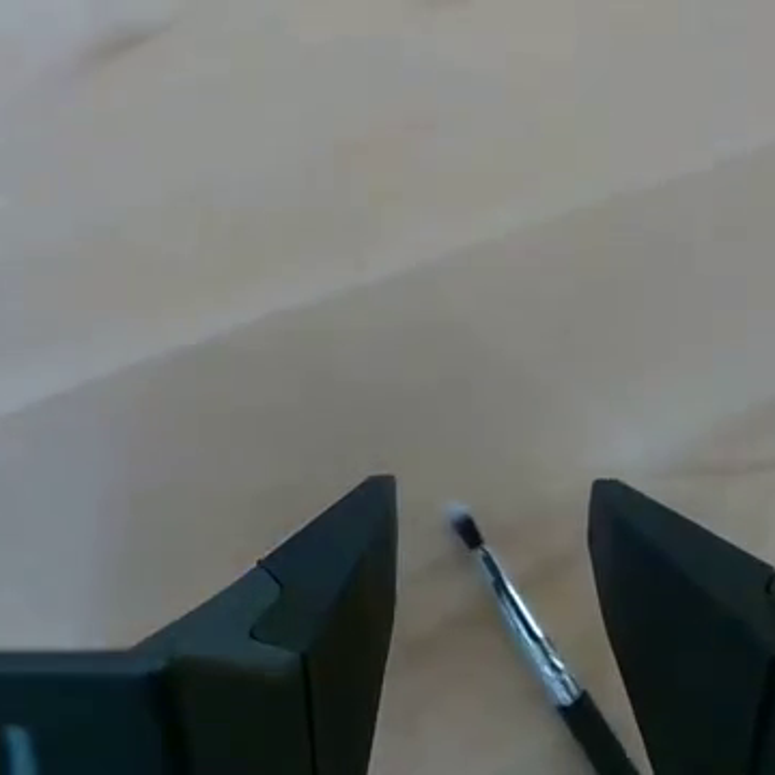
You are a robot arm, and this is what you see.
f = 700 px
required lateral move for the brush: right
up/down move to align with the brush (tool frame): down 4.3cm
